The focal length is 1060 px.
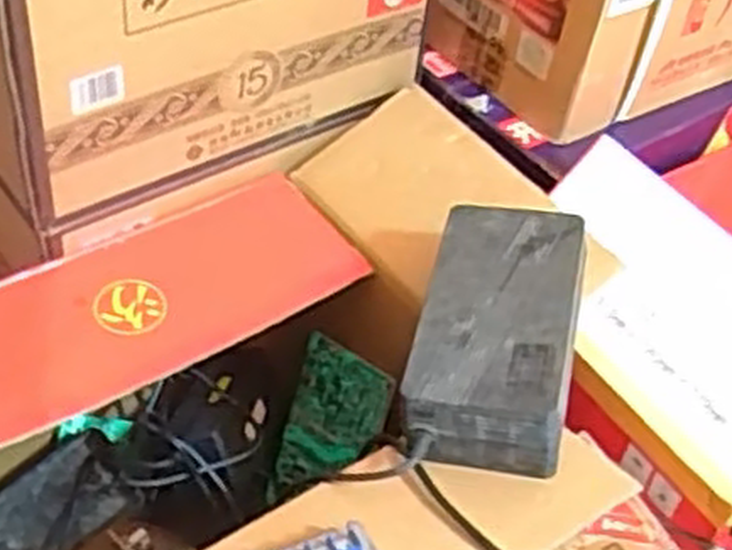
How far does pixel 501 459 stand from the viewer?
0.709 meters

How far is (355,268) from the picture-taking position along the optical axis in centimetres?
86.7

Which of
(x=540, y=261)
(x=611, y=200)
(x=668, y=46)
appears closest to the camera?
(x=540, y=261)

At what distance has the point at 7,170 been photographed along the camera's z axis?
0.823 metres

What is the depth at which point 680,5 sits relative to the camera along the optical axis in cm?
90.1

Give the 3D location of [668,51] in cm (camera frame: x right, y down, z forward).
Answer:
(27.1, -20.0, 94.0)

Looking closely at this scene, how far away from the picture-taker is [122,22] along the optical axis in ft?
2.442

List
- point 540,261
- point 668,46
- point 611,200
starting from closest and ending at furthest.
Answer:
point 540,261 < point 611,200 < point 668,46

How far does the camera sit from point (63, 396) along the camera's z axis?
78.1 centimetres

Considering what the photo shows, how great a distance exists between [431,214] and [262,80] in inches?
7.03

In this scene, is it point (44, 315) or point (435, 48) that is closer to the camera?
point (44, 315)

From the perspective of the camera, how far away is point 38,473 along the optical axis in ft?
3.040

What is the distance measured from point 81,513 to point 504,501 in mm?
415

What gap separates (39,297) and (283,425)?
28.2 centimetres

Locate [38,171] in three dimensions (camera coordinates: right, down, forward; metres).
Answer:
(-0.243, -0.077, 0.782)

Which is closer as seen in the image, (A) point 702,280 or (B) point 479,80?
(A) point 702,280

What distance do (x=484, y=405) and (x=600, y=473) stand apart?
0.106 m

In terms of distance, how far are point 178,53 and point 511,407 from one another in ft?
1.191

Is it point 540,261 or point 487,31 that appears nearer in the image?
point 540,261

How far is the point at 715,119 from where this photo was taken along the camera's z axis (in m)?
0.997

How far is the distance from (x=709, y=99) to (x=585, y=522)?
491 millimetres

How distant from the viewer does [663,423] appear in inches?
31.50

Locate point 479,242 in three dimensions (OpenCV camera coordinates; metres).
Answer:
(0.083, -0.024, 0.778)
